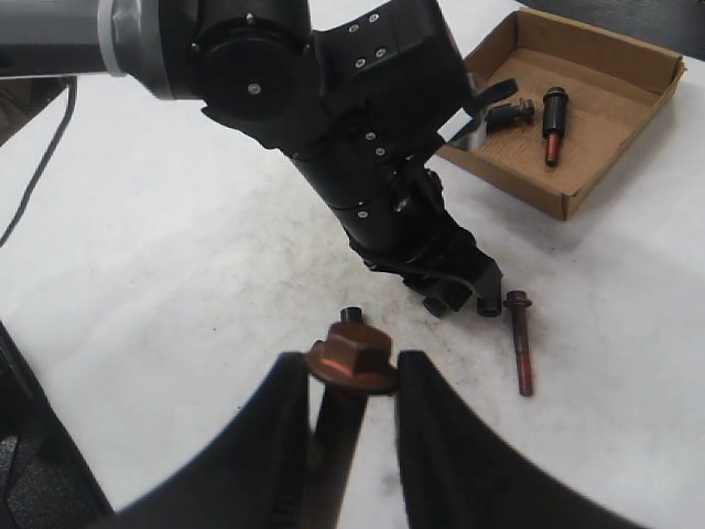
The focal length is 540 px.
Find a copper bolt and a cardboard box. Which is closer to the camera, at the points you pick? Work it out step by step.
Copper bolt: at (350, 355), depth: about 11.0 cm
Cardboard box: at (618, 56), depth: about 46.2 cm
Compare the depths: 11.0 < 46.2
Closer to the camera: copper bolt
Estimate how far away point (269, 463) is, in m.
0.074
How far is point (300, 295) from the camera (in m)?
0.480
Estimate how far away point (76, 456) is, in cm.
47.5
